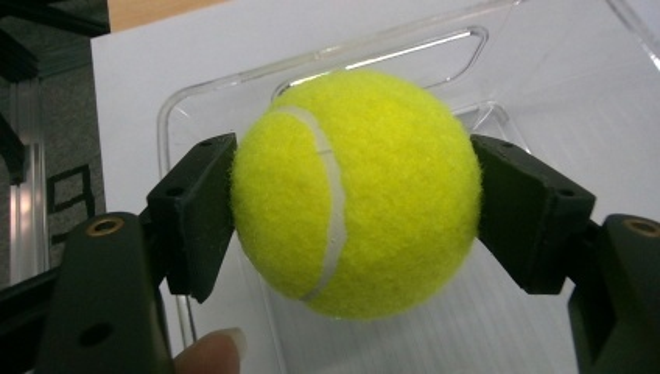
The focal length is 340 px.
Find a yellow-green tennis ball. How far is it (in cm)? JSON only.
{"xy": [355, 175], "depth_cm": 7.9}
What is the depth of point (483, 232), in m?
0.099
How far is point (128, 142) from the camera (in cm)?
19.9
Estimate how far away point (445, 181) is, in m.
0.085
